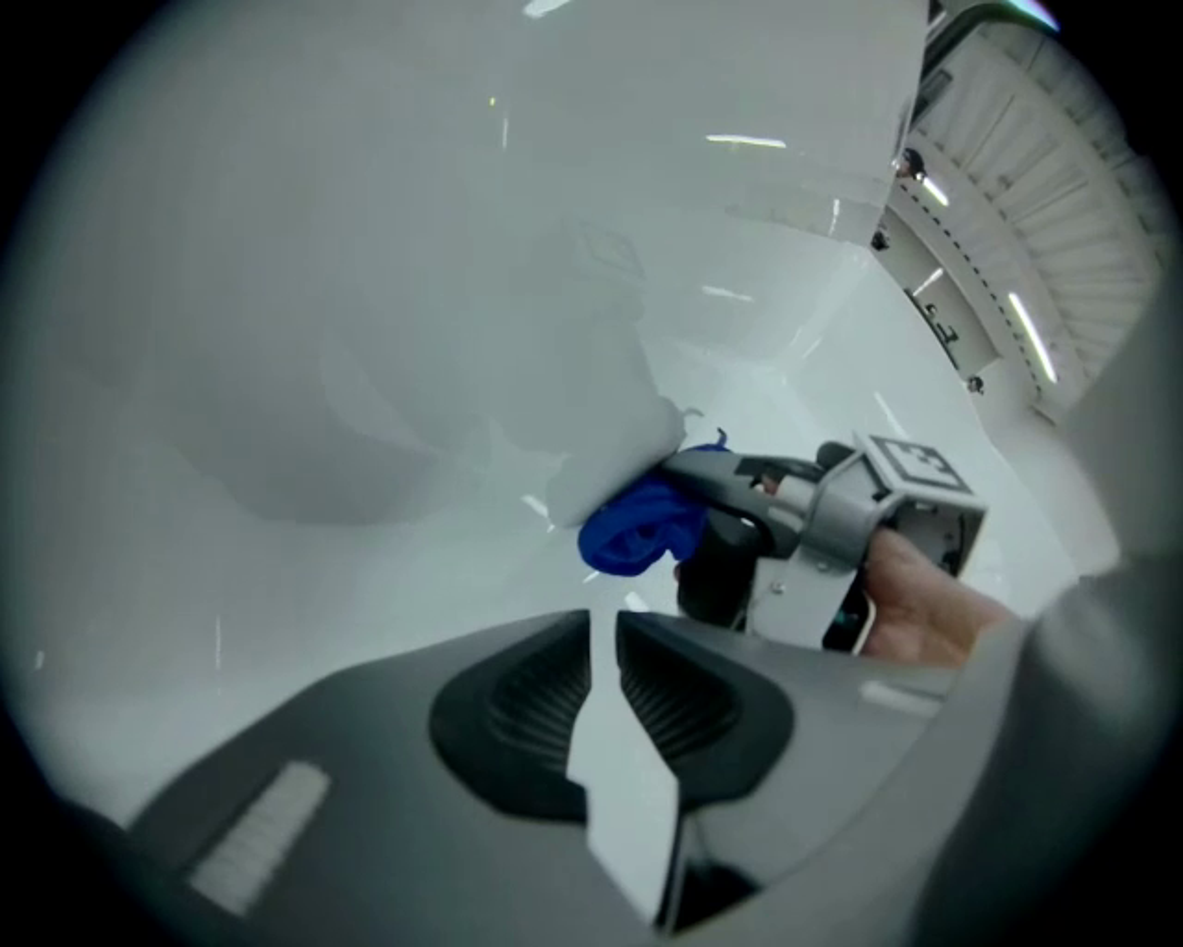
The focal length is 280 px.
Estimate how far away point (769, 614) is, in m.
0.10
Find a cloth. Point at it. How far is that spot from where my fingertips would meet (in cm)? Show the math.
Where the fingertips would meet: pixel (617, 604), depth ≈ 11.0 cm
Cloth: pixel (640, 526), depth ≈ 17.9 cm
Forward = object depth - fingertip depth = 17.9 - 11.0 = 6.9 cm
Right of the fingertips ≈ 1.9 cm
Down from the fingertips ≈ -2.1 cm
Distance = √(forward² + right² + down²) = √(6.9² + 1.9² + (-2.1)²) = 7.5 cm
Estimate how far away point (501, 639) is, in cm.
7.8
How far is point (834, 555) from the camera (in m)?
0.10
